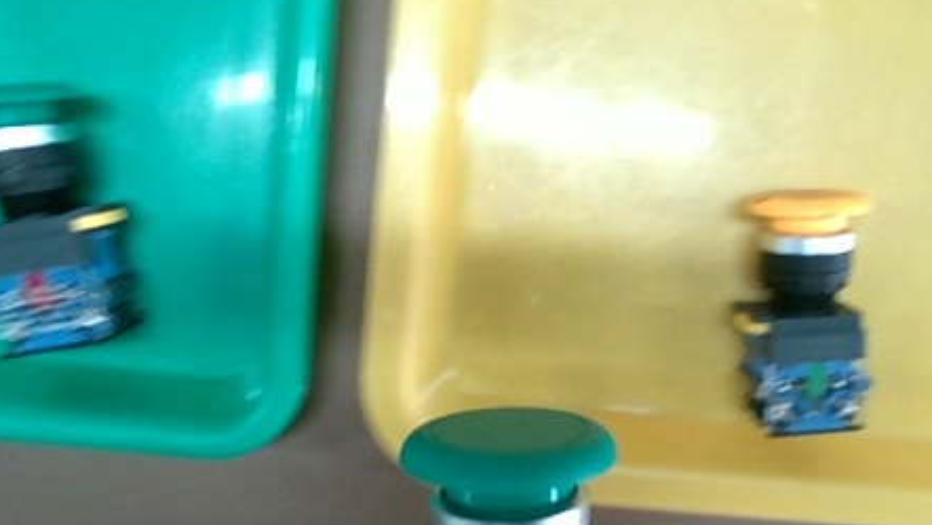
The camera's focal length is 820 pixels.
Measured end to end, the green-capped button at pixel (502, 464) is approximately 38 mm.
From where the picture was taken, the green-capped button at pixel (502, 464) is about 138 mm away.
